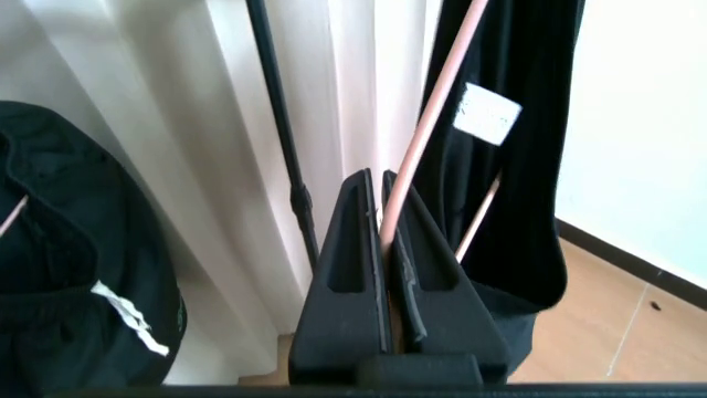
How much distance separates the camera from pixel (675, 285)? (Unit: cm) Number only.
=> 124.0
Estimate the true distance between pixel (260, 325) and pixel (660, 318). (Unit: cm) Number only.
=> 131.5
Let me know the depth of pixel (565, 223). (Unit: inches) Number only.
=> 56.3
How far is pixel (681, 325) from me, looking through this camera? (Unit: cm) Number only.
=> 118.5
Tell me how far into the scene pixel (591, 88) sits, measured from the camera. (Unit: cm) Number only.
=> 111.9
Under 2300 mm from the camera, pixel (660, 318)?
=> yes
